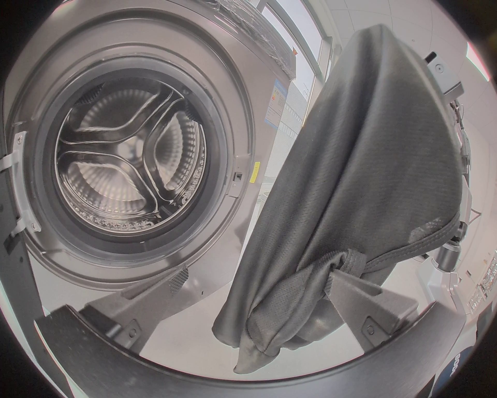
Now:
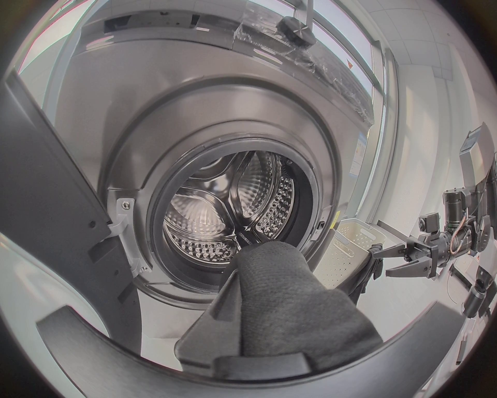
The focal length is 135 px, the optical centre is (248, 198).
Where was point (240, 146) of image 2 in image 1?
[122, 67]
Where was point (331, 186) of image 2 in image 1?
[246, 132]
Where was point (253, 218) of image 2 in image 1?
[177, 192]
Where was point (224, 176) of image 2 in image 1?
[141, 142]
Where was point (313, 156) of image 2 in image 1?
[212, 88]
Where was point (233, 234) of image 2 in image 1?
[156, 210]
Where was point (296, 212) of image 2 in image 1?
[208, 163]
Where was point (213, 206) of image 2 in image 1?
[129, 177]
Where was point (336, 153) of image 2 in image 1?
[244, 91]
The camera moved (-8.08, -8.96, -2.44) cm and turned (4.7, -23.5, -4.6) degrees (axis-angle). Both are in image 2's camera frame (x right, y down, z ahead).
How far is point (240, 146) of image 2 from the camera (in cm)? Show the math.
Match in image 1: (122, 67)
Lens distortion: too large to triangulate
Depth ≈ 16.1 cm
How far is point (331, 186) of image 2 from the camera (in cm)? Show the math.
Match in image 1: (246, 132)
Lens distortion: too large to triangulate
Depth ≈ 27.2 cm
